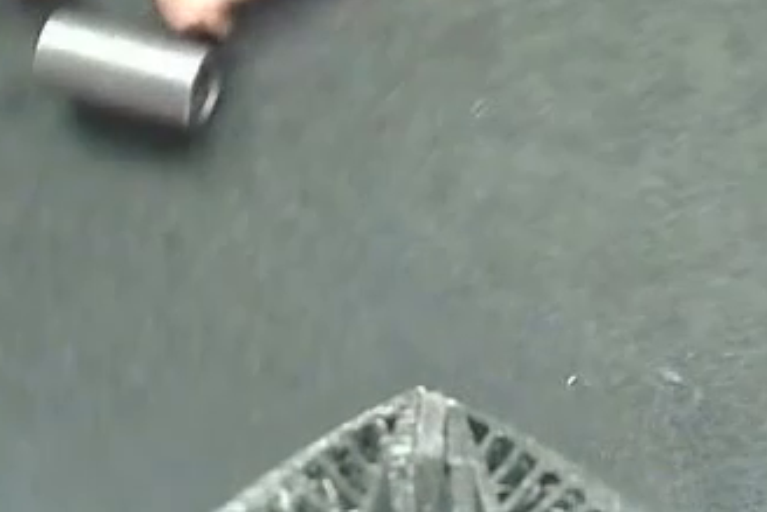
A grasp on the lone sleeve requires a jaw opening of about 0.02 metres.
